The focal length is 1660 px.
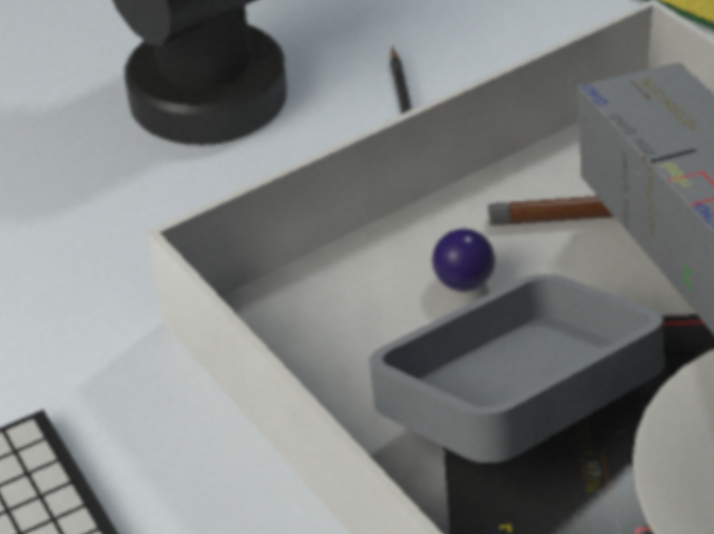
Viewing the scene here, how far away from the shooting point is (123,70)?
123.7 centimetres

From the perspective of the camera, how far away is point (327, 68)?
1.228 metres

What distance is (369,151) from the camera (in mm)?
1054

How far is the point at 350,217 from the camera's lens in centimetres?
107.8

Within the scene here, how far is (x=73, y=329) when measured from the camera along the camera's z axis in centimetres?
103.6

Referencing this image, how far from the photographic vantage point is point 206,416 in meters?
0.977

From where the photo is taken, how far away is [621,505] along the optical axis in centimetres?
88.8

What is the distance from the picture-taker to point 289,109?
3.915 feet

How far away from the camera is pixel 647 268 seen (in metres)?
1.049

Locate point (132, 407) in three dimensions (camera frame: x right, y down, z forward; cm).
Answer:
(-13.2, 8.3, 98.5)
